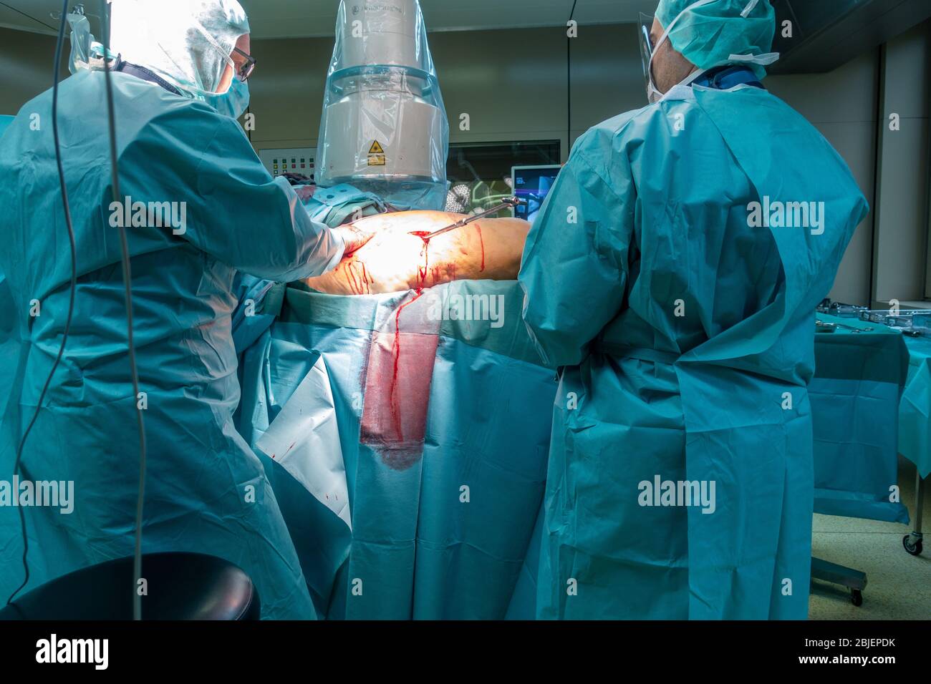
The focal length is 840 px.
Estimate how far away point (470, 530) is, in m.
2.09
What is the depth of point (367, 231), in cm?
226.9
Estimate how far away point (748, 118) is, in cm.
166.6
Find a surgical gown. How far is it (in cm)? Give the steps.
Position in the image: (683, 355)
Edges: (661, 615), (710, 90)
Size in pixels = sqrt((710 - 661)**2 + (615 - 90)**2) = 527 px
Real size ~ 105.0 cm
Distance = focal length * real size / size in pixels = 840 * 105.0 / 527 = 167.4 cm
